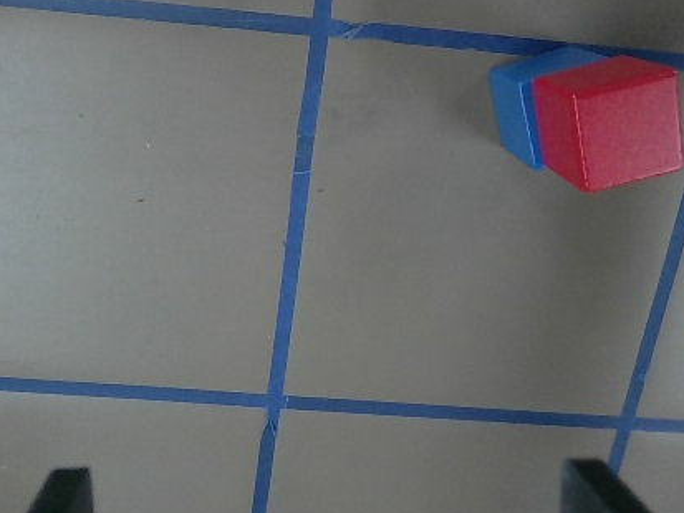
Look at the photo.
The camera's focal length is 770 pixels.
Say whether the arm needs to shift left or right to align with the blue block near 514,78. Should be right.
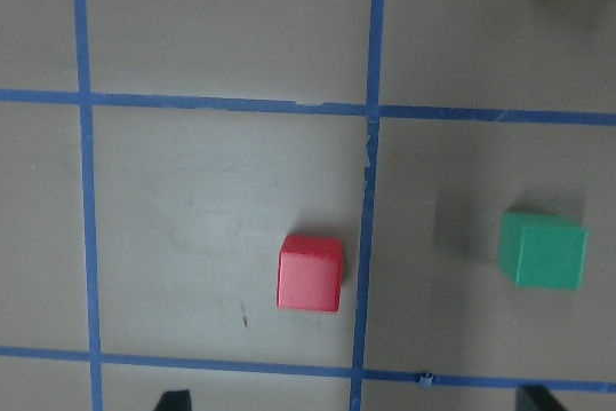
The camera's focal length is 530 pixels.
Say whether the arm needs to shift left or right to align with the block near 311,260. Should be left.
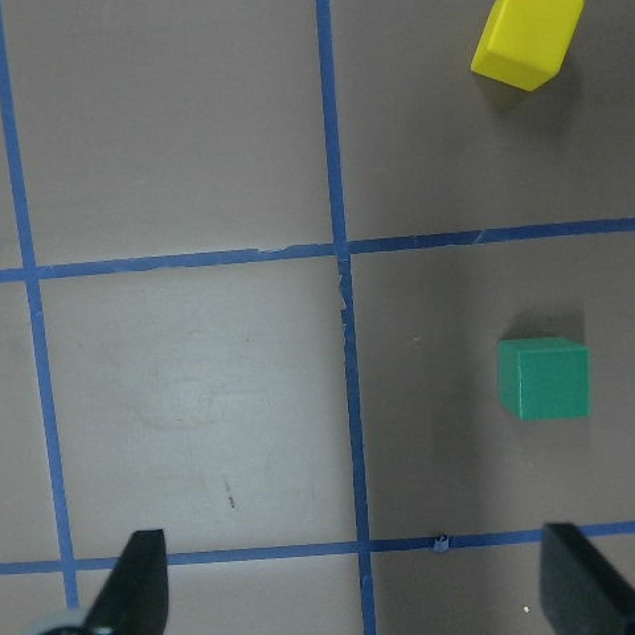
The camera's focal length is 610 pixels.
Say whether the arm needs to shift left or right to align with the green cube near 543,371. Should be right.
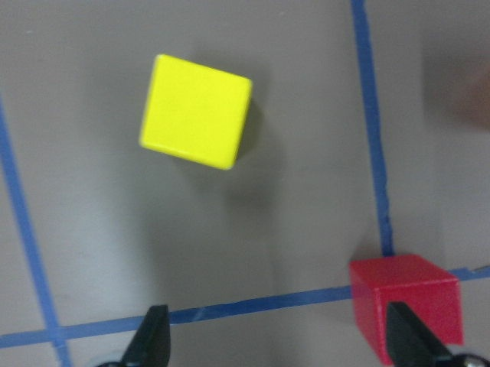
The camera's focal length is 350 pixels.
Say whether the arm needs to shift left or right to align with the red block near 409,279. Should be right.
